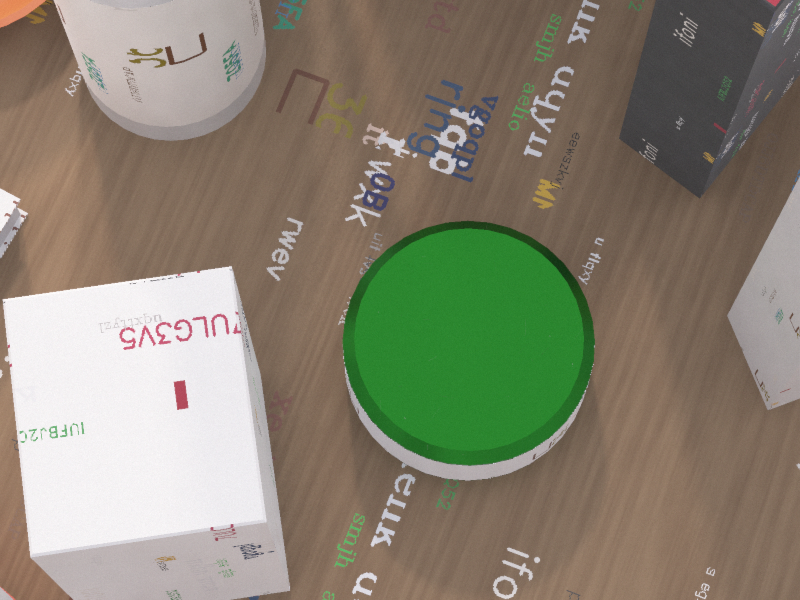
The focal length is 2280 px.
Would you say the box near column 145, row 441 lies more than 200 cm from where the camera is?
No
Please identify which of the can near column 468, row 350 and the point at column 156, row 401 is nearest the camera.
Pretty sure it's the point at column 156, row 401.
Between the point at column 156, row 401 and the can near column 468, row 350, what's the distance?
They're about 14.3 cm apart.
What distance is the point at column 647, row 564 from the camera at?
About 77.7 cm.
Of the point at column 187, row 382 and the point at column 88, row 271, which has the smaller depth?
The point at column 187, row 382 is closest.
